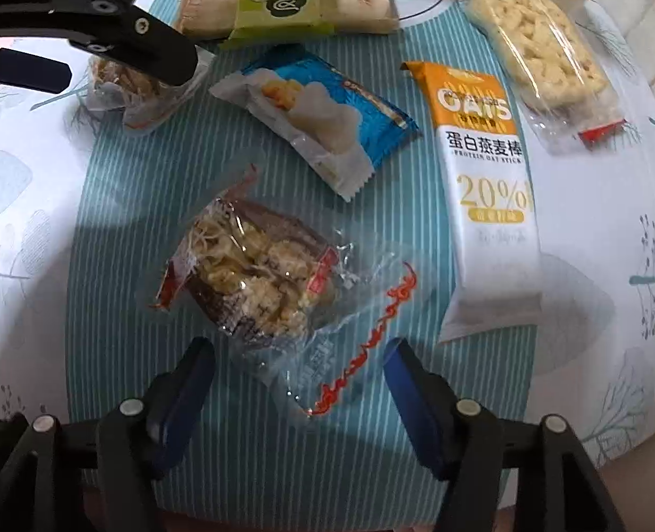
From the viewpoint, the surface at x=82, y=76 is farther than the surface at x=31, y=367 by approximately 2.0 cm.
Along the camera's viewing axis, the surface at x=375, y=271 is 13.2 cm out.
The range from the camera to the surface at x=430, y=364 is 12.8 cm.
The distance separating the surface at x=375, y=271 and the surface at x=364, y=25 is roughly 12.9 cm.
The camera depth at the surface at x=364, y=25 is 13.6 cm.
The direct distance between the surface at x=129, y=211 and the surface at x=370, y=44 works out to 15.2 cm.
Seen from the camera, the surface at x=129, y=211 lies at a depth of 13.1 cm.
Taking depth into account, the surface at x=82, y=76 and the surface at x=430, y=364 are 26.4 cm apart.
